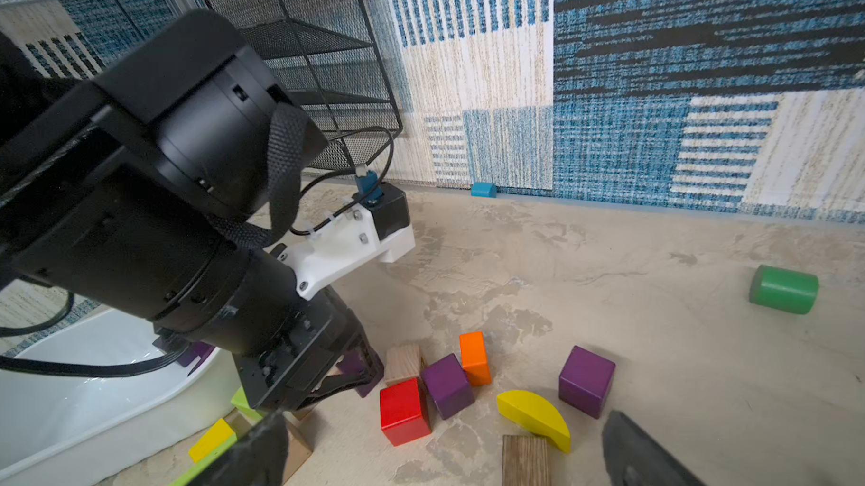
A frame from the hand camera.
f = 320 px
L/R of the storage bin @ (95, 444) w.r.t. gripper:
left
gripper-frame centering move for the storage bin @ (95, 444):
left by 11 inches, down by 6 inches
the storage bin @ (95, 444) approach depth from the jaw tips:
4 inches
